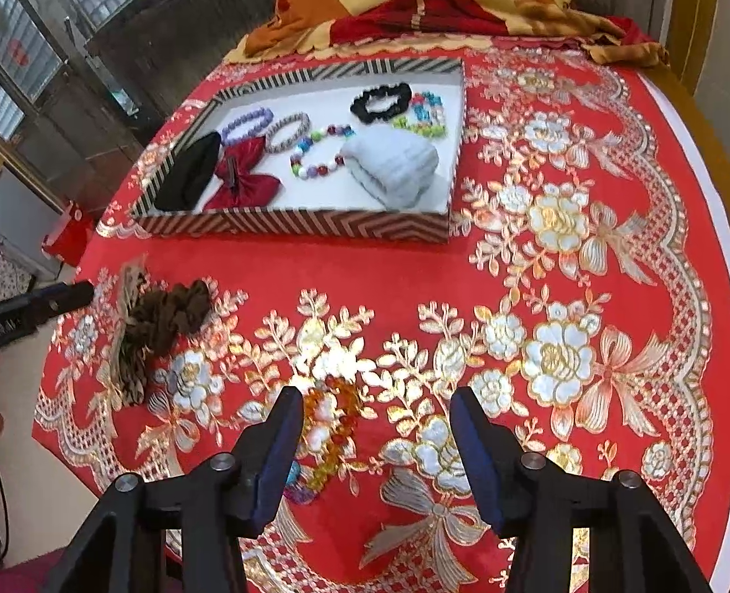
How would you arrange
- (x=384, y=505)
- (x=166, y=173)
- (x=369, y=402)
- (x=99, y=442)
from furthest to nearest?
(x=166, y=173) → (x=99, y=442) → (x=369, y=402) → (x=384, y=505)

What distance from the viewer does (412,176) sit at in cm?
22.5

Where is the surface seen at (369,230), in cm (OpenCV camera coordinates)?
(0.3, -4.7, 24.1)

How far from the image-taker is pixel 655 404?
151mm

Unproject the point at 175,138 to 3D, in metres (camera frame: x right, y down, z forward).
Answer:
(-0.297, -0.250, 0.434)

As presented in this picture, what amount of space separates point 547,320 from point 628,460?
108 millimetres

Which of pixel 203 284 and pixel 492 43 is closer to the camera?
pixel 203 284

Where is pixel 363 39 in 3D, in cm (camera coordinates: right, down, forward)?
(-0.4, -40.0, 42.1)

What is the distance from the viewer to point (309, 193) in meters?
0.289

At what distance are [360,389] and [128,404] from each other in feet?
0.650

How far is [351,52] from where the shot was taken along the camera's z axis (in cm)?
41.4

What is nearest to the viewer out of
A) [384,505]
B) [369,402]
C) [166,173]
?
[384,505]

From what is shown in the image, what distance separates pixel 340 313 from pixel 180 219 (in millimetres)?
186

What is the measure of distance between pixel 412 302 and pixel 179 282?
0.216 meters

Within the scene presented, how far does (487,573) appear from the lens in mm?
138

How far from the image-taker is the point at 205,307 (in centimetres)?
25.7

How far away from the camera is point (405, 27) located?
399 mm

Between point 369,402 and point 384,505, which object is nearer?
point 384,505

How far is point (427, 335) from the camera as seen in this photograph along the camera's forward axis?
213 mm

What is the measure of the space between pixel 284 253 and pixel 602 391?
0.824 feet

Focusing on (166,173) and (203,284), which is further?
(166,173)

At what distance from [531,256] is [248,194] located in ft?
0.800

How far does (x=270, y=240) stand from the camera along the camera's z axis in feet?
0.915
